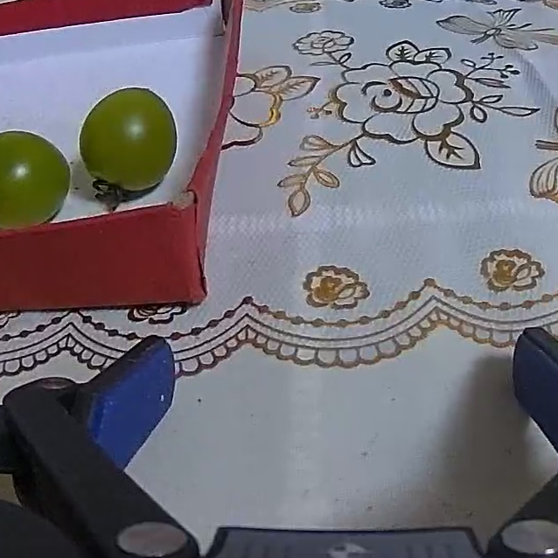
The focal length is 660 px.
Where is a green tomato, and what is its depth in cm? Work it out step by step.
Location: (126, 134)
Edges: (111, 185), (149, 90)
Size in the image = sqrt((149 - 111)**2 + (185 - 90)**2) = 102 px
Real size ~ 3.4 cm
Depth = focal length * real size / size in the image = 660 * 3.4 / 102 = 22.0 cm
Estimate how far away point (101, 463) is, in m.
0.070
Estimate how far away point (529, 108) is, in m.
0.260
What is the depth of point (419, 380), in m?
0.156
